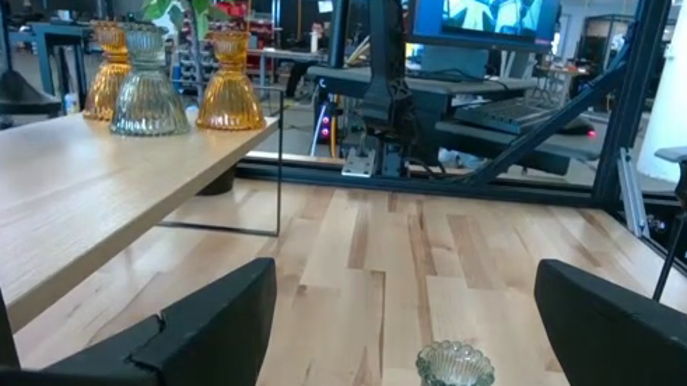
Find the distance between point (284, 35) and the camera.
roughly 350.3 centimeters
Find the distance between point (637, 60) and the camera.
roughly 62.5 centimeters
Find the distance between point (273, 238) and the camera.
roughly 52.7 centimeters
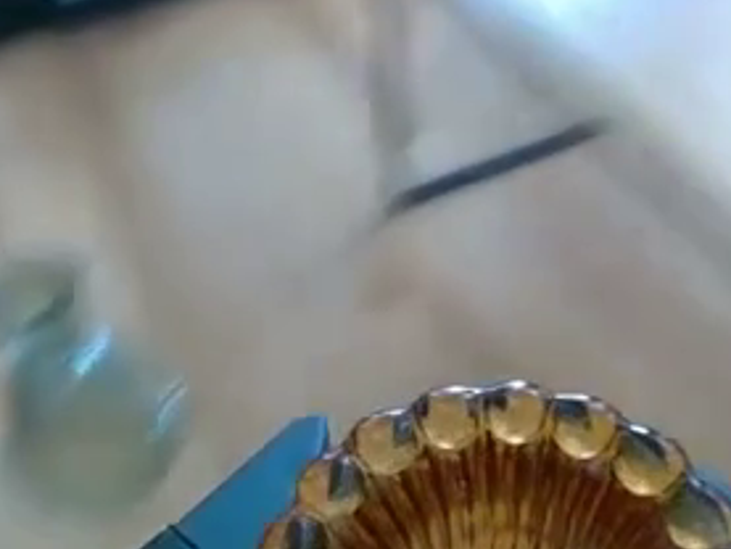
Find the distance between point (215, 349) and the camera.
roughly 37.1 centimeters
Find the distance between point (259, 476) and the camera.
roughly 8.5 centimeters
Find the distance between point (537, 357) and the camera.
roughly 36.0 centimeters
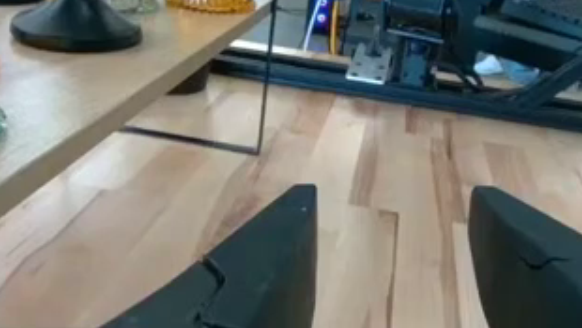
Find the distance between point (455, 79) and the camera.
roughly 74.1 centimeters
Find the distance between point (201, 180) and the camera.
roughly 48.1 centimeters
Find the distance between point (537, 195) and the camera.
roughly 51.7 centimeters
